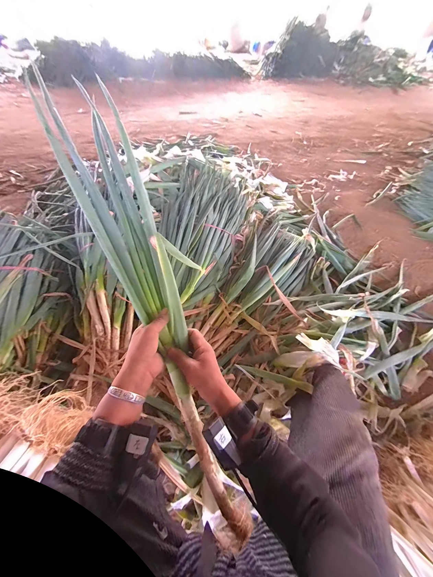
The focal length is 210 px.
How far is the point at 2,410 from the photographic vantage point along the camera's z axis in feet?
1.489

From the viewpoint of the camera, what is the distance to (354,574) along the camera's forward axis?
0.670 feet

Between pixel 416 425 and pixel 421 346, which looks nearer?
pixel 416 425

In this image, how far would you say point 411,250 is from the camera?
134.2 centimetres

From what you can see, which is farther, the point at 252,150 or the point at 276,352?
the point at 252,150

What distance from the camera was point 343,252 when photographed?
48.91 inches

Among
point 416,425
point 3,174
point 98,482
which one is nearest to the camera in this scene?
point 98,482

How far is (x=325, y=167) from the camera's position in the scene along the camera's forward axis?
1.993 m

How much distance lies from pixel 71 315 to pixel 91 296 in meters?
0.141

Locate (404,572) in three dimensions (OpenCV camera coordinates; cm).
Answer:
(47.3, 71.3, 52.9)

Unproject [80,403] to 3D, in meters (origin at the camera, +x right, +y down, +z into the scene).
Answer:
(-0.317, 0.268, 0.492)

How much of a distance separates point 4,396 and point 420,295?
1.705 metres

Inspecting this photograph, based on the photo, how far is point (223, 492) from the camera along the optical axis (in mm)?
415

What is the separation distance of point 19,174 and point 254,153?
2158mm

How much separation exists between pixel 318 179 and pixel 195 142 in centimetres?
128.6

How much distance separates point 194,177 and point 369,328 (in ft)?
3.752

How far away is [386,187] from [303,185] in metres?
0.702

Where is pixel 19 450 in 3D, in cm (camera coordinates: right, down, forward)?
(-38.8, 32.0, 41.5)

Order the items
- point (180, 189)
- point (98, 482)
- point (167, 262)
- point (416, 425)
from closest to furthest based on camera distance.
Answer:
point (98, 482) → point (167, 262) → point (416, 425) → point (180, 189)

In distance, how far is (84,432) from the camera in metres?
0.287

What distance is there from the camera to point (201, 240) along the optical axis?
40.58 inches

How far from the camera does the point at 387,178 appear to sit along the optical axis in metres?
1.859
